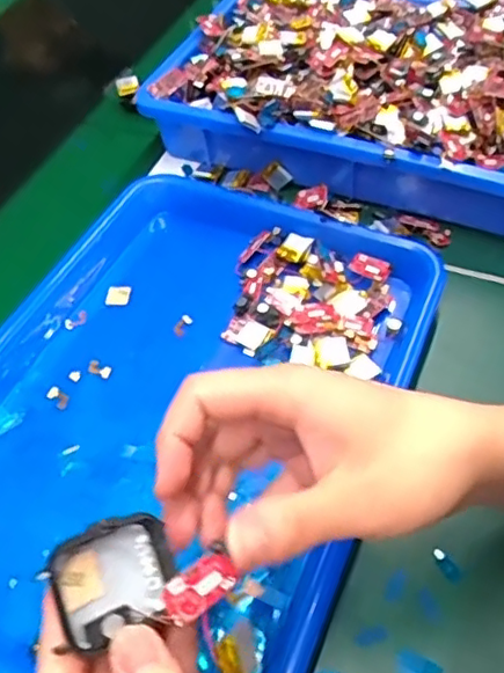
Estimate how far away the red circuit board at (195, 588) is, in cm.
24.1
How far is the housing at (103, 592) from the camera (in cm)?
23.3
